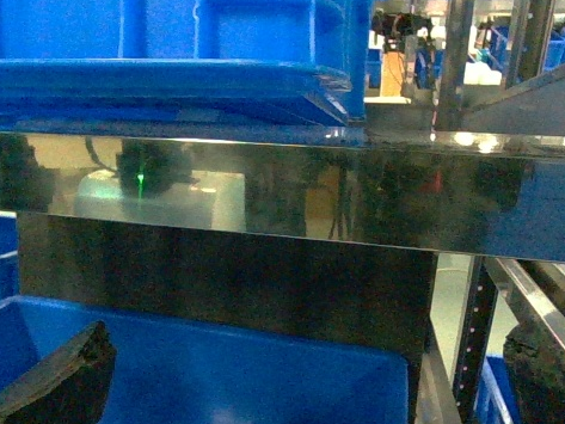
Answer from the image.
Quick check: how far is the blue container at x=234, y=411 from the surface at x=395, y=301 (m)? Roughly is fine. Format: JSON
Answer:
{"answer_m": 0.21}
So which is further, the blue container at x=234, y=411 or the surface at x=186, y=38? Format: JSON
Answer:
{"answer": "blue container at x=234, y=411"}
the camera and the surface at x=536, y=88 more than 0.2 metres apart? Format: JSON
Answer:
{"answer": true}
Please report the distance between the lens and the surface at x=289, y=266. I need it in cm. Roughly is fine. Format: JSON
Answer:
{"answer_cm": 48}
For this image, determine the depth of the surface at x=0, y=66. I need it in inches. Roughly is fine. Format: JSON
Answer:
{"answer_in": 7}
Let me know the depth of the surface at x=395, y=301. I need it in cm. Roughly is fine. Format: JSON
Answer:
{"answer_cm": 47}
